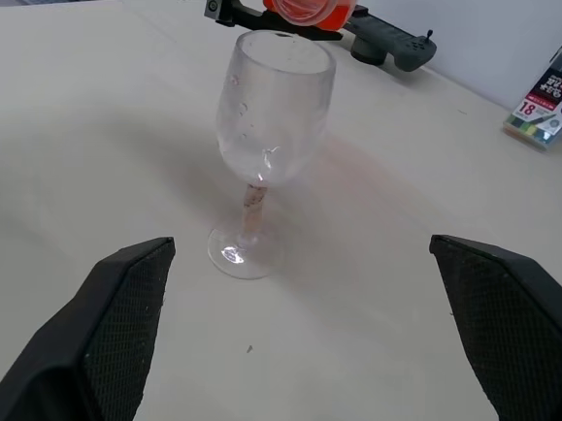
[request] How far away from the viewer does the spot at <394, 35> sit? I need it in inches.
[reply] 25.5
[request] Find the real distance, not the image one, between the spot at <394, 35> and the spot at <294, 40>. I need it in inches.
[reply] 19.1
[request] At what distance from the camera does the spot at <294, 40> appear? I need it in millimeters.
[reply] 241
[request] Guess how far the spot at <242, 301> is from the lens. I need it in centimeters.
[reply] 28.6
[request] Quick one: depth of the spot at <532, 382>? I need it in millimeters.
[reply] 66
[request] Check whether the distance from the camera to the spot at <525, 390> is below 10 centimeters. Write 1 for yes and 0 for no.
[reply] 1
